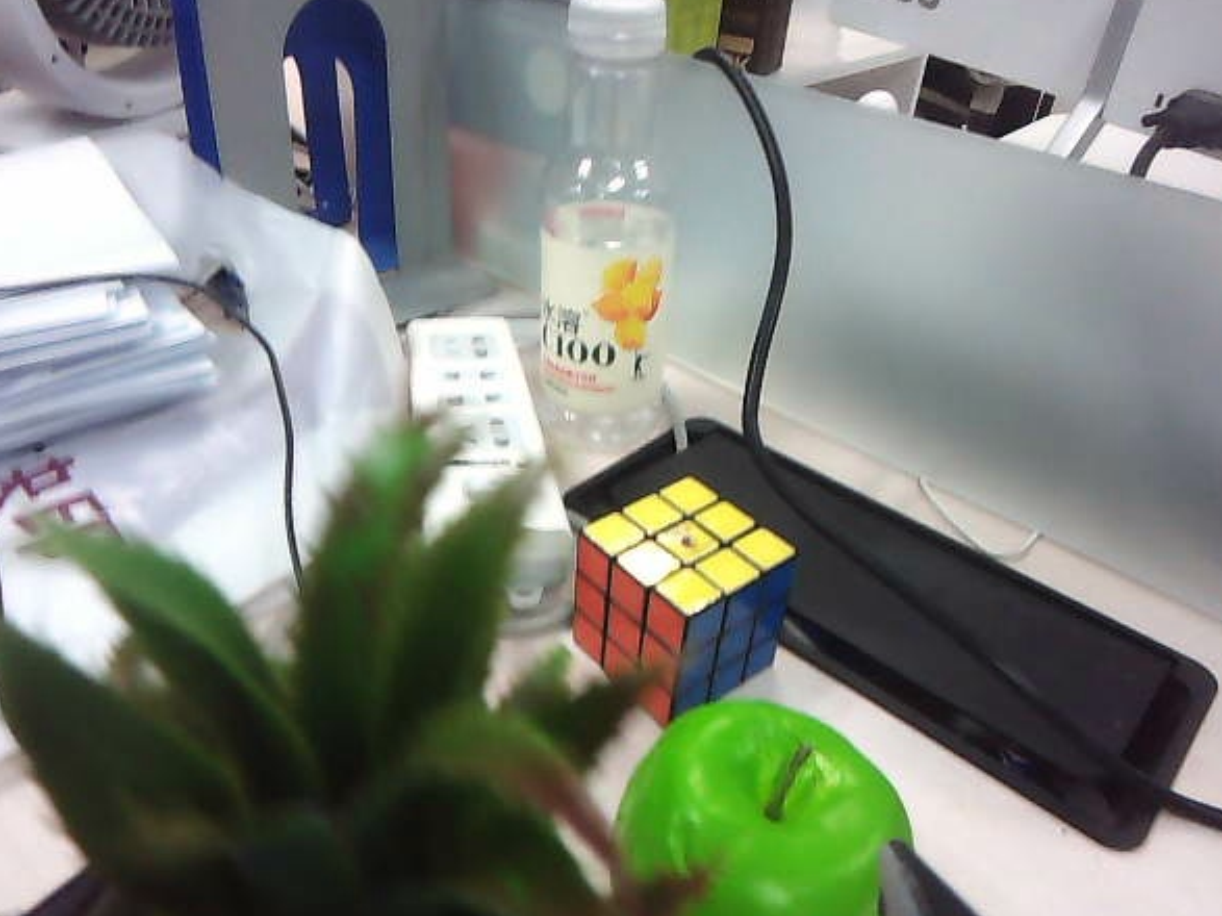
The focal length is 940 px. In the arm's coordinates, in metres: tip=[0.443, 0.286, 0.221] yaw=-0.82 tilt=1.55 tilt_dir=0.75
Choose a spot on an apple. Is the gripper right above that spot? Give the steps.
Apple: at (750, 794)
Where the gripper would land: below the picture
Offset right in the picture ≈ 0.054 m
Offset up in the picture ≈ 0.103 m
Picture right, in the arm's axes = (cos(yaw), sin(yaw)) = (cos(-0.82), sin(-0.82)) = (0.682, -0.731)
Picture up, in the arm's axes = (-sin(yaw), cos(yaw)) = (0.731, 0.682)
Move = offset right × picture right + offset up × picture up = 0.054 × (0.682, -0.731) + 0.103 × (0.731, 0.682) = (0.112, 0.031) m
Goal = tip + move = (0.443, 0.286) + (0.112, 0.031) = (0.555, 0.317) m
Distance to move = √(0.112² + 0.031²) = 0.116 m
Lined up (within 0.02 m)? 0.116 ≥ 0.02, so no
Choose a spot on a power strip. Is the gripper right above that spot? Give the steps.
Power strip: at (469, 382)
Where the gripper would land: below the picture
Offset right in the picture ≈ -0.052 m
Offset up in the picture ≈ 0.346 m
Picture right, in the arm's axes = (cos(yaw), sin(yaw)) = (cos(-0.82), sin(-0.82)) = (0.682, -0.731)
Picture up, in the arm's axes = (-sin(yaw), cos(yaw)) = (0.731, 0.682)
Move = offset right × picture right + offset up × picture up = -0.052 × (0.682, -0.731) + 0.346 × (0.731, 0.682) = (0.217, 0.274) m
Goal = tip + move = (0.443, 0.286) + (0.217, 0.274) = (0.660, 0.560) m
Distance to move = √(0.217² + 0.274²) = 0.350 m
Lined up (within 0.02 m)? 0.350 ≥ 0.02, so no
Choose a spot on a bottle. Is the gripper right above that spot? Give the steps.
Bottle: at (608, 227)
Where the gripper would land: below the picture
Offset right in the picture ≈ 0.009 m
Offset up in the picture ≈ 0.354 m
Picture right, in the arm's axes = (cos(yaw), sin(yaw)) = (cos(-0.82), sin(-0.82)) = (0.682, -0.731)
Picture up, in the arm's axes = (-sin(yaw), cos(yaw)) = (0.731, 0.682)
Move = offset right × picture right + offset up × picture up = 0.009 × (0.682, -0.731) + 0.354 × (0.731, 0.682) = (0.265, 0.235) m
Goal = tip + move = (0.443, 0.286) + (0.265, 0.235) = (0.708, 0.521) m
Distance to move = √(0.265² + 0.235²) = 0.354 m
Lined up (within 0.02 m)? 0.354 ≥ 0.02, so no
